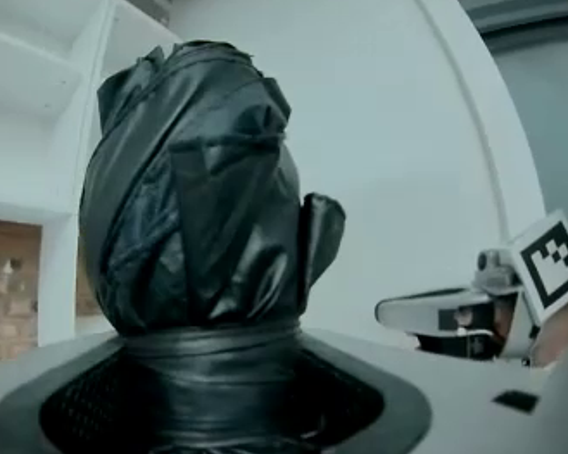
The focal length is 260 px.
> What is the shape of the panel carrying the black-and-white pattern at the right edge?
Square, tilted at an angle
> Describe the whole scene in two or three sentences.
A bulky form wrapped in shiny, creased black material rises from a pale surface with a dark, rounded patch around its base. White shelving stands on the left, with something brown visible through a lower opening. On the right is a white and black device beside a black-and-white patterned marker.
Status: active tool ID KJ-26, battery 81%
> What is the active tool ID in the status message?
The active tool ID is KJ-26.
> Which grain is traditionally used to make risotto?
Rice
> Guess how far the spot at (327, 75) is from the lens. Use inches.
27.5
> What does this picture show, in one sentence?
It shows a black, wrinkled, leathery-looking wrapped object in front of a white wall and shelves, with a white device and a patterned marker at the right.
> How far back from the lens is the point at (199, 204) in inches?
3.0
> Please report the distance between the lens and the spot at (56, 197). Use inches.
16.1
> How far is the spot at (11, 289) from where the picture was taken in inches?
17.8
